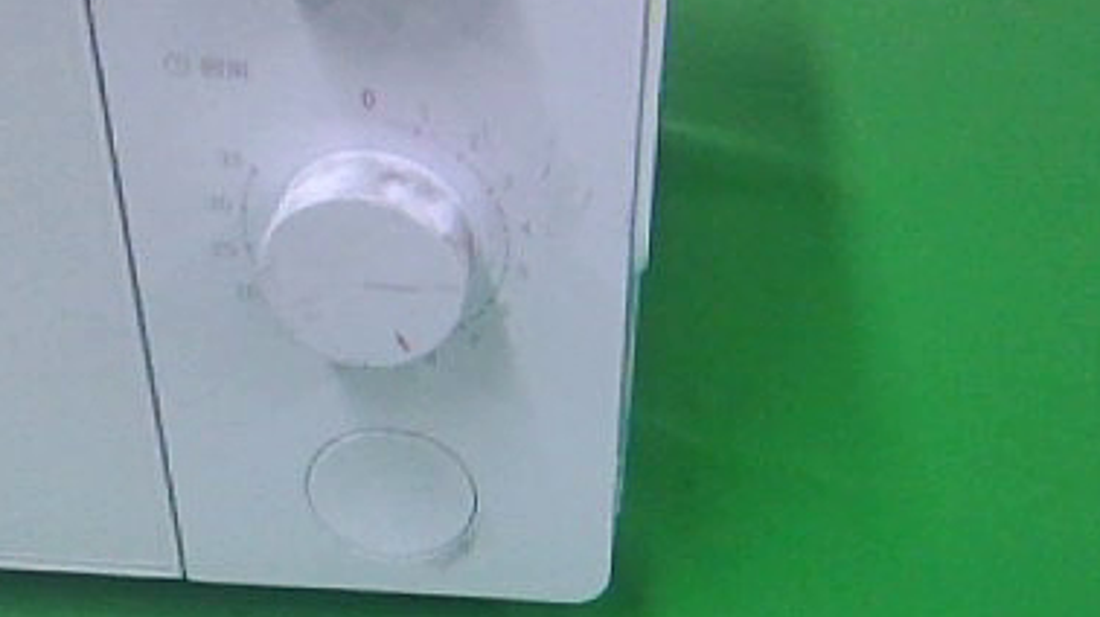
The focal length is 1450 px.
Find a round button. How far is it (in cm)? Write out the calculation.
Pixel: (391, 493)
Edge pixels: (309, 496), (475, 496)
Apparent size = 475 - 309 = 166 px
Physical size ≈ 3.5 cm
Depth = focal length × physical size / apparent size = 1450 × 3.5 / 166 = 30.6 cm
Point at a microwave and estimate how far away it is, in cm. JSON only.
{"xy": [196, 91], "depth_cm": 25.4}
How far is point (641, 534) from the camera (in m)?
0.37
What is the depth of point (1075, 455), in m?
0.41
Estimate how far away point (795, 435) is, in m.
0.41
